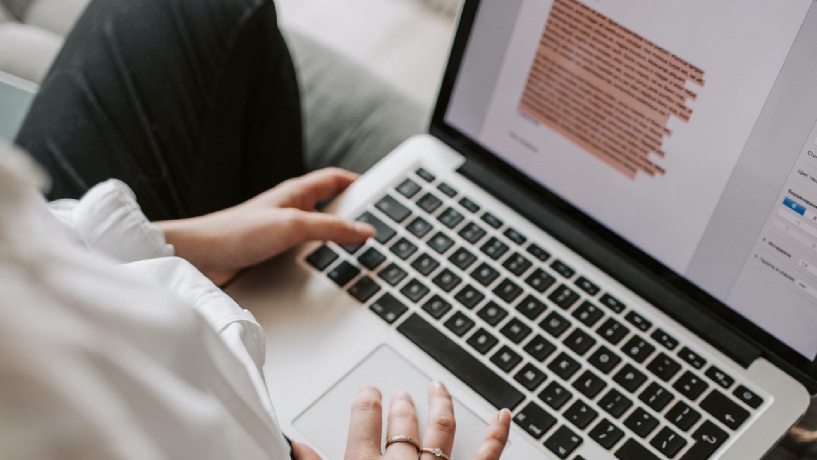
- the laptop hinge estimated length: 0.226 metres
- longest extent of the black keyboard key seen at (461,363): 0.085 metres
- spatial distance the black keyboard key seen at (461,363) to the laptop hinge seen at (612,261): 0.125 metres
